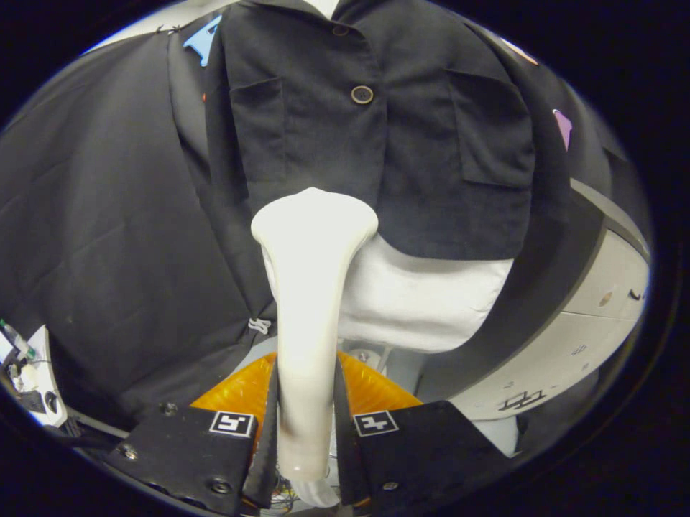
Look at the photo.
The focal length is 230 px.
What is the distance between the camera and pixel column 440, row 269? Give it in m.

0.252

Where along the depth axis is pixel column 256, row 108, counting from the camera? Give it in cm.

21.0

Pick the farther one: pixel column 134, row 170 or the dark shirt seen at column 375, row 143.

pixel column 134, row 170

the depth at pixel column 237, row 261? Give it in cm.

109.6

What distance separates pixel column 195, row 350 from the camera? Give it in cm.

103.2

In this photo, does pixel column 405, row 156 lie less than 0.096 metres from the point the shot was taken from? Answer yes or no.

no

